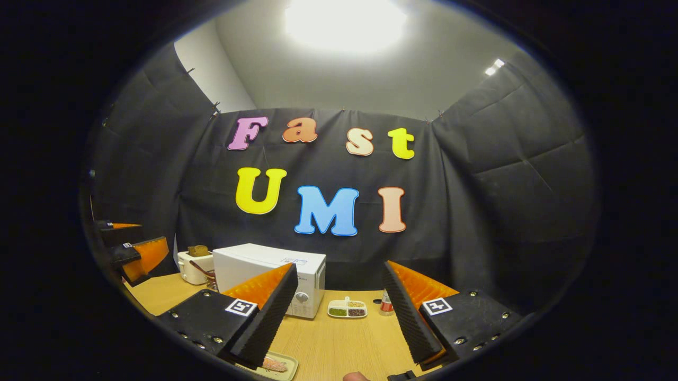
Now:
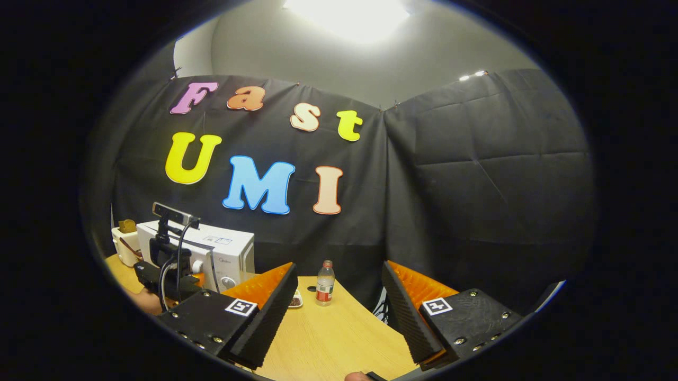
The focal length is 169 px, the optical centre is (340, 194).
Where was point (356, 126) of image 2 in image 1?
[408, 143]
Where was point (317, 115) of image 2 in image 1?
[369, 138]
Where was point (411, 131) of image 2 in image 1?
[461, 140]
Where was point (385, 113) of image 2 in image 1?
[433, 125]
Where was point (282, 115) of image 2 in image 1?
[337, 143]
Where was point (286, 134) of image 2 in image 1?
[345, 161]
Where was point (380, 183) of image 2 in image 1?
[441, 197]
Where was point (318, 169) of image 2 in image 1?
[380, 191]
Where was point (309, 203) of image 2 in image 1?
[375, 224]
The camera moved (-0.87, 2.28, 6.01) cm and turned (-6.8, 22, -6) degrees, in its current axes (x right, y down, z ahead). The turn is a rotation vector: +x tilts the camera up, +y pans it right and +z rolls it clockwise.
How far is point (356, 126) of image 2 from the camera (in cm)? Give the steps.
Match in image 1: (408, 143)
Lens distortion: too large to triangulate
Depth by eye ≈ 112.0 cm
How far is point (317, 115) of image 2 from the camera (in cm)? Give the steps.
Match in image 1: (369, 138)
Lens distortion: too large to triangulate
Depth by eye ≈ 100.6 cm
